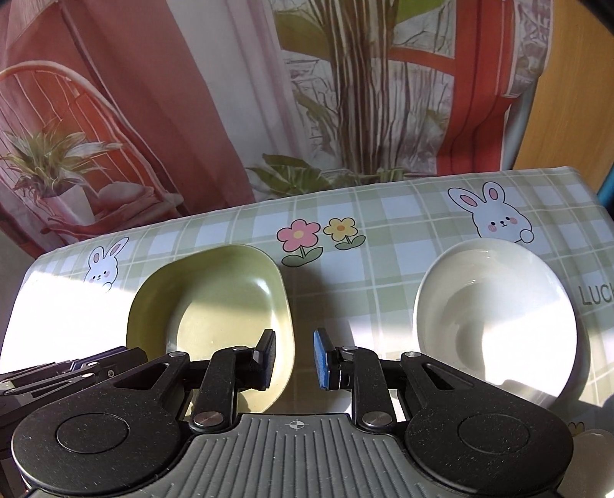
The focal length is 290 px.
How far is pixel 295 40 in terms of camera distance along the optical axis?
23.2cm

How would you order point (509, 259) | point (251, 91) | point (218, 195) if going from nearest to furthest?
point (509, 259) < point (251, 91) < point (218, 195)

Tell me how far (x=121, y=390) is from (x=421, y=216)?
27.2 cm

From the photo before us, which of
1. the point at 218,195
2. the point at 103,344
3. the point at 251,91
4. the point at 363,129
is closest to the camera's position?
the point at 103,344

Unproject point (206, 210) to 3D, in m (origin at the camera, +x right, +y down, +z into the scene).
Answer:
(-0.155, -0.097, 0.468)

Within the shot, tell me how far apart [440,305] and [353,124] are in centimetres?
27.3

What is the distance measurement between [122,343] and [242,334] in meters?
0.138

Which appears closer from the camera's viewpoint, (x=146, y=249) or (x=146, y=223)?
(x=146, y=249)

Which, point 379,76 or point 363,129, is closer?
point 379,76

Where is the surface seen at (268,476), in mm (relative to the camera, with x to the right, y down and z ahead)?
(-5, 37, 41)

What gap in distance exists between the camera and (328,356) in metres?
0.097

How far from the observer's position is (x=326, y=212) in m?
0.288

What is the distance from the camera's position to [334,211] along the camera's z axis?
28.7cm

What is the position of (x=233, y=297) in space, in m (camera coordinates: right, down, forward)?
(-0.054, 0.026, 0.244)

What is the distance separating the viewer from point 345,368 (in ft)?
0.292

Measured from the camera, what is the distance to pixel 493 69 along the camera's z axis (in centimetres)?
20.1

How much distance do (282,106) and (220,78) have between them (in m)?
0.084

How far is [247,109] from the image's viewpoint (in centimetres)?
31.0

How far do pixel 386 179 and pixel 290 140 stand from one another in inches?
6.34

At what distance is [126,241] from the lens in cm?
33.8

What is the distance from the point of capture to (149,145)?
331mm

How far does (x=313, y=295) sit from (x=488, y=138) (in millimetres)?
325
